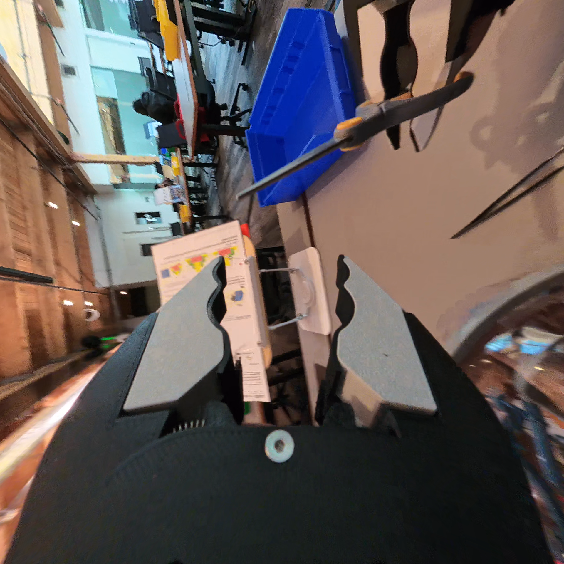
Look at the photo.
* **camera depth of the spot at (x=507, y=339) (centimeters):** 14
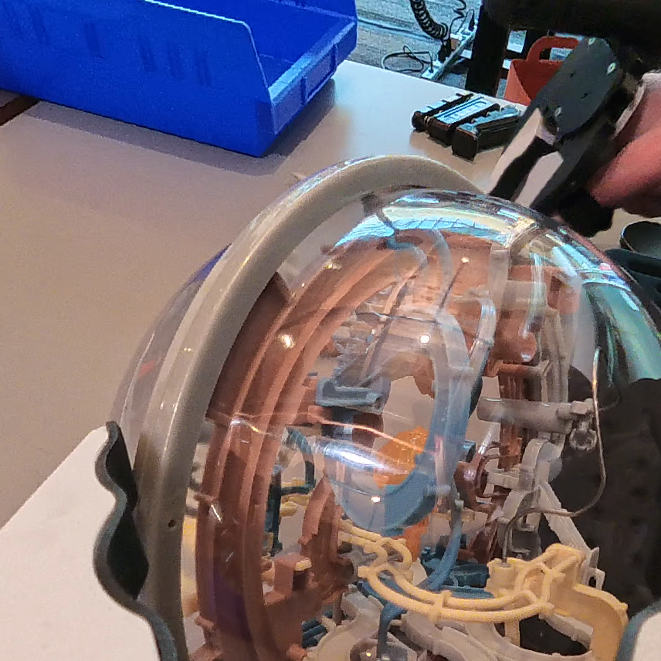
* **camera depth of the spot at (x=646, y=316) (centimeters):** 17
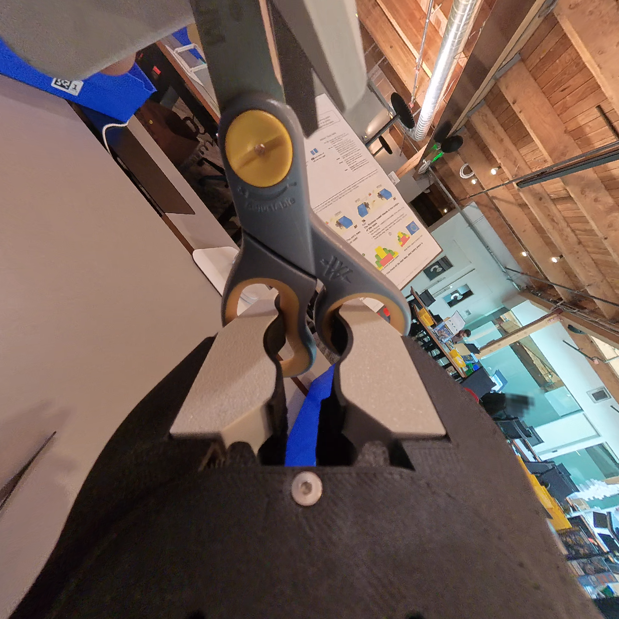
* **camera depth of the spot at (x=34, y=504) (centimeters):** 19
